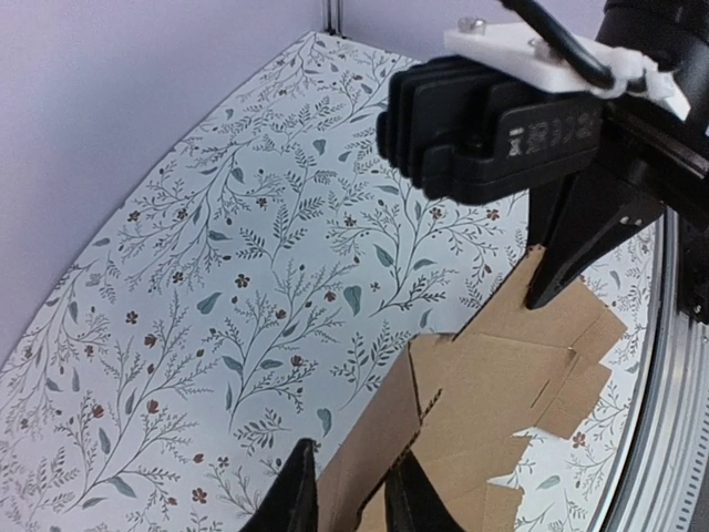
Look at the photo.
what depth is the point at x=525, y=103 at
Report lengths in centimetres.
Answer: That's 6.4 cm.
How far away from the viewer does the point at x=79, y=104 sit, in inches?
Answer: I'd estimate 13.1 in.
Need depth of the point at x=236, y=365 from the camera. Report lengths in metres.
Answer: 0.367 m, roughly.
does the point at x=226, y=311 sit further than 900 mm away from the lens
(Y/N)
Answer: N.
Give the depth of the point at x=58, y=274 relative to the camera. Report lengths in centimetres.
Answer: Close to 40.5 cm.
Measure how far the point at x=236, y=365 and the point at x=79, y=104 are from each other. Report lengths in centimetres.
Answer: Around 34.9 cm.
